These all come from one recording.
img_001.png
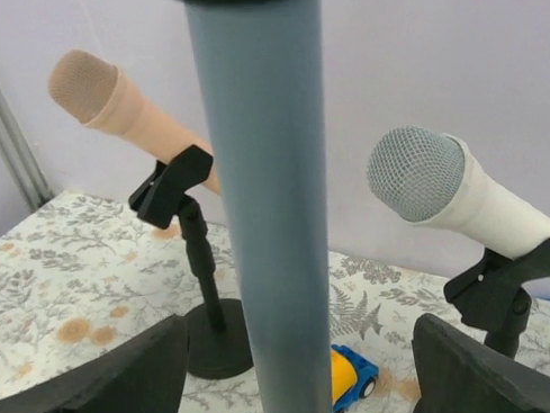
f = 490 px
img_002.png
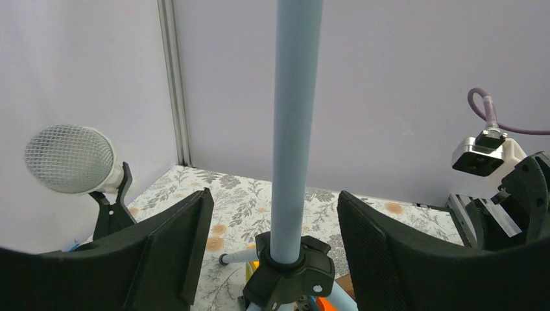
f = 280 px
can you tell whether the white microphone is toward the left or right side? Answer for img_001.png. right
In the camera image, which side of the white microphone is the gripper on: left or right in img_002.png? right
